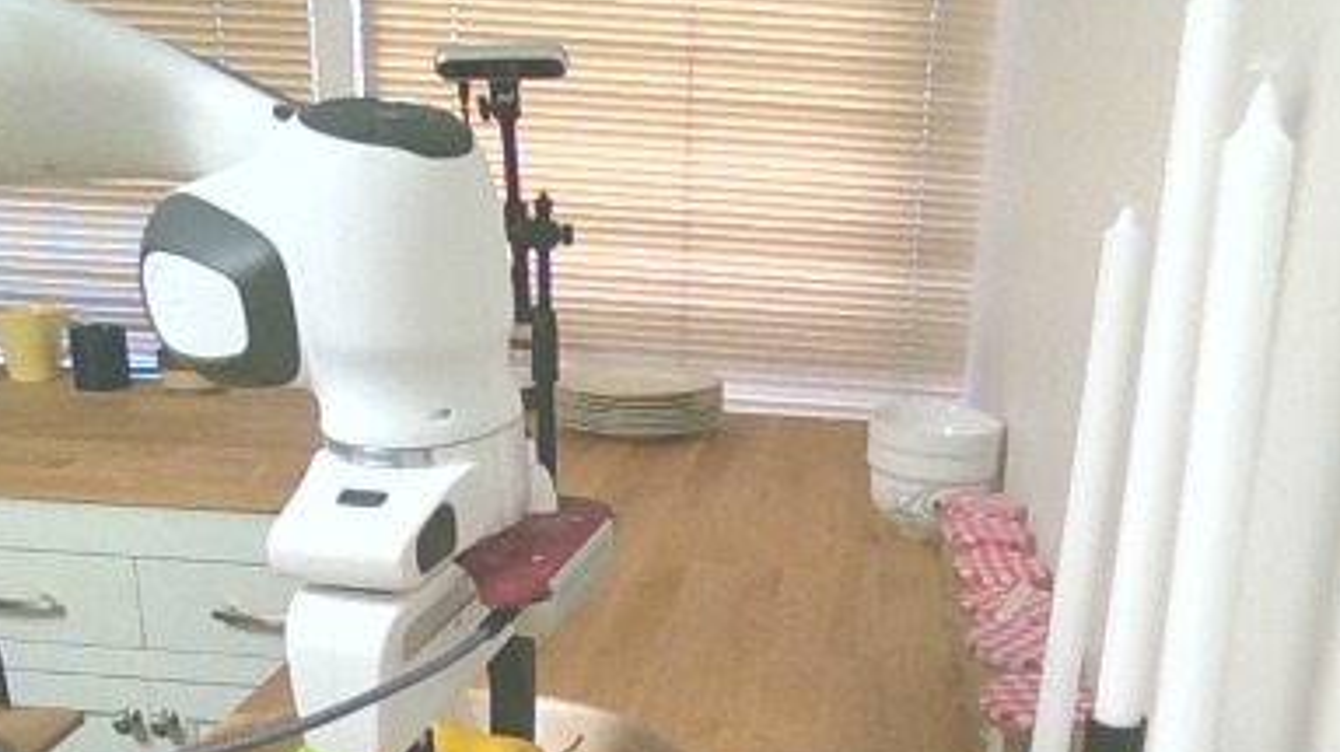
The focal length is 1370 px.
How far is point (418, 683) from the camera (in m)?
0.59
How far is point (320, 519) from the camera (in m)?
0.56
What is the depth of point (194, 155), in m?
0.72
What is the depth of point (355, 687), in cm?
55.3
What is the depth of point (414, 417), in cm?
56.5
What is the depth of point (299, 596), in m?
0.56
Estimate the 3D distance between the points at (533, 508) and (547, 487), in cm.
1.4
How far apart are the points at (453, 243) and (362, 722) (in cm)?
19.6
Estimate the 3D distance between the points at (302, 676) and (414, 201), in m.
0.20
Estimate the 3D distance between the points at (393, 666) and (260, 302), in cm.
15.8
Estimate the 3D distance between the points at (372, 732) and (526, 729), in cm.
16.6
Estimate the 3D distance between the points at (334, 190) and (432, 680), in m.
0.21
